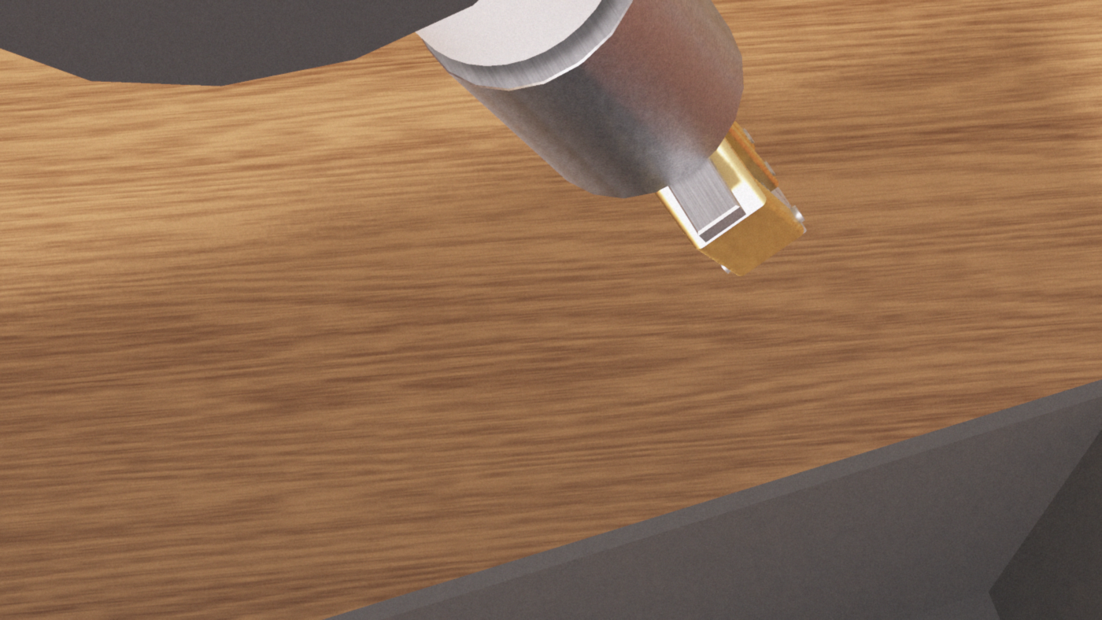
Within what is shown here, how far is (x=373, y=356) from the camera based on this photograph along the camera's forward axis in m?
0.763

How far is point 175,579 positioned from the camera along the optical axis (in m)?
0.730

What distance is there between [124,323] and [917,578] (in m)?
0.265

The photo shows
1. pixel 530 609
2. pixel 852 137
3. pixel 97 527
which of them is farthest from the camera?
pixel 852 137

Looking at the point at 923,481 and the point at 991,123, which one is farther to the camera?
the point at 991,123

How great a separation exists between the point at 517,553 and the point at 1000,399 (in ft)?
0.540

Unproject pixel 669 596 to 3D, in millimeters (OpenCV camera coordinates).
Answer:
(31, 75, 617)

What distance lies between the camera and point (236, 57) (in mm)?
397

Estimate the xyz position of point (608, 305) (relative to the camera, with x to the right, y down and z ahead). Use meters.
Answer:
(0.019, -0.001, 0.774)

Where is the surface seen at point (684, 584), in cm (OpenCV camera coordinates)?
(3.4, 7.1, 61.1)

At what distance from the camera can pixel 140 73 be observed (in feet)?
1.294

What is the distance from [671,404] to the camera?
76.0cm

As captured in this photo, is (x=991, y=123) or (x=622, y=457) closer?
(x=622, y=457)

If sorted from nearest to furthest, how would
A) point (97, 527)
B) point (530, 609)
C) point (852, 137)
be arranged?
point (530, 609)
point (97, 527)
point (852, 137)

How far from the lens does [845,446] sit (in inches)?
29.80

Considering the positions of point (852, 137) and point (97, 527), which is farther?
point (852, 137)

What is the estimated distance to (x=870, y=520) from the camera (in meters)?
0.615

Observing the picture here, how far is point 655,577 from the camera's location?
0.596 meters

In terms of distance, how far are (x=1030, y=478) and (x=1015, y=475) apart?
0.033 ft

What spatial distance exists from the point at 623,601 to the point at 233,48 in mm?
253

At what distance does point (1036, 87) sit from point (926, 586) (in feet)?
0.660

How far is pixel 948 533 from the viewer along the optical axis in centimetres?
65.4

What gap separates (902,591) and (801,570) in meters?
0.071
